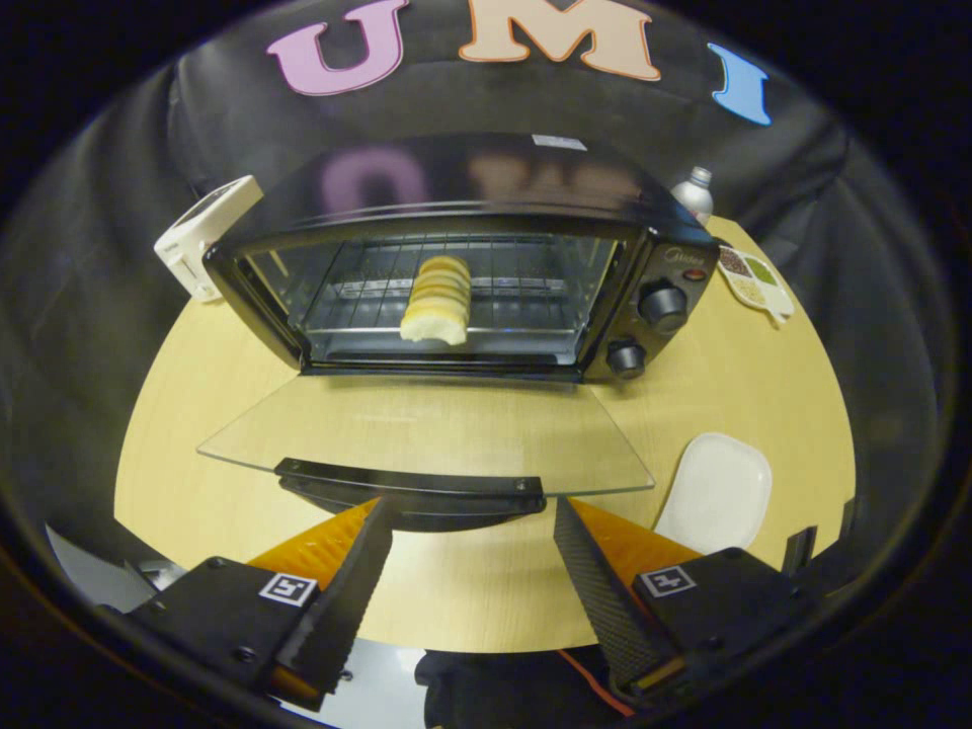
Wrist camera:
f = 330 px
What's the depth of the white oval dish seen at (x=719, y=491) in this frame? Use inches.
9.4 inches.
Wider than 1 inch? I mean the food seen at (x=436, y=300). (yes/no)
Yes.
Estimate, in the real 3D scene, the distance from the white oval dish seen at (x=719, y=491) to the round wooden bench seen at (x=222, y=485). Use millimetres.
509 millimetres.
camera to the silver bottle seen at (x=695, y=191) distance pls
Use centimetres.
27.8 centimetres.
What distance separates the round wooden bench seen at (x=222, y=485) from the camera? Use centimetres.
26.1 centimetres.
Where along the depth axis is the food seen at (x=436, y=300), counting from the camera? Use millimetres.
239 millimetres.
